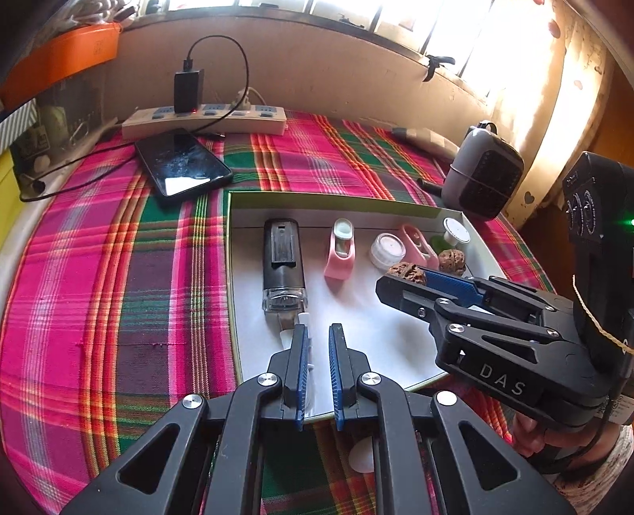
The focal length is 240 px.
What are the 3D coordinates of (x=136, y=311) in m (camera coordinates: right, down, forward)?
(-0.115, 0.027, 0.123)

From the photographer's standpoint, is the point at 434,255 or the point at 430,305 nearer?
the point at 430,305

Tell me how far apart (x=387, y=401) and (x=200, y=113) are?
0.386 metres

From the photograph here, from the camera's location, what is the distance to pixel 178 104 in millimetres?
248

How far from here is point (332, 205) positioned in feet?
0.617

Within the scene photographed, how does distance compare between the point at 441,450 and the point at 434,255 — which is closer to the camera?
the point at 441,450

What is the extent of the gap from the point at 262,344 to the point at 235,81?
0.475m

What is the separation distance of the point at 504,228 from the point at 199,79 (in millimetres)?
562

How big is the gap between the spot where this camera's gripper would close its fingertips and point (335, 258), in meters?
0.054

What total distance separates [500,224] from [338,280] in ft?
1.280

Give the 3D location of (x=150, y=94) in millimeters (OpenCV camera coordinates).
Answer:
(-319, -336, 293)

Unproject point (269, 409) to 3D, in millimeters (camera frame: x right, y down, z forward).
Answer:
(-16, 45, 69)

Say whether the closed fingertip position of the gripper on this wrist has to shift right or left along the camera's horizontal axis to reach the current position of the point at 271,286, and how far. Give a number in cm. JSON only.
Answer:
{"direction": "left", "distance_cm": 2.6}

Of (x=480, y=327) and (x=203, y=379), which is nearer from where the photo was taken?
(x=480, y=327)

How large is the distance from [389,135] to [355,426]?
54.2cm

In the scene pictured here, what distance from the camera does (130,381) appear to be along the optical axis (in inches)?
3.85

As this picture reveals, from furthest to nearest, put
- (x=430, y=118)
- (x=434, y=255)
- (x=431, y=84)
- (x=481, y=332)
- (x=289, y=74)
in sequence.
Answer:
(x=430, y=118), (x=431, y=84), (x=289, y=74), (x=434, y=255), (x=481, y=332)

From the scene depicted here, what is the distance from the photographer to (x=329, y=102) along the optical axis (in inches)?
17.10

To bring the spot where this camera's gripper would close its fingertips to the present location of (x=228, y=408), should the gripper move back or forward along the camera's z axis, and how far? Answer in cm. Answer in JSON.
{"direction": "back", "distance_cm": 6.6}

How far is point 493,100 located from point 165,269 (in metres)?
0.707

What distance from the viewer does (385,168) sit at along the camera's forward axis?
1.089 feet

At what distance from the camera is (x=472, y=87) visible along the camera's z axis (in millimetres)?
426

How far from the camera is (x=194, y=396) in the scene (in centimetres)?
6.7

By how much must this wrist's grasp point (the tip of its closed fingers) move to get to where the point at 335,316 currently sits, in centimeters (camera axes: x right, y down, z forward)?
(1.2, -0.4, 2.8)

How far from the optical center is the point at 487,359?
0.224 feet

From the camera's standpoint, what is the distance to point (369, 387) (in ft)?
0.245

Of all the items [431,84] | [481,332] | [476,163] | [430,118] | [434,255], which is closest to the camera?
[481,332]
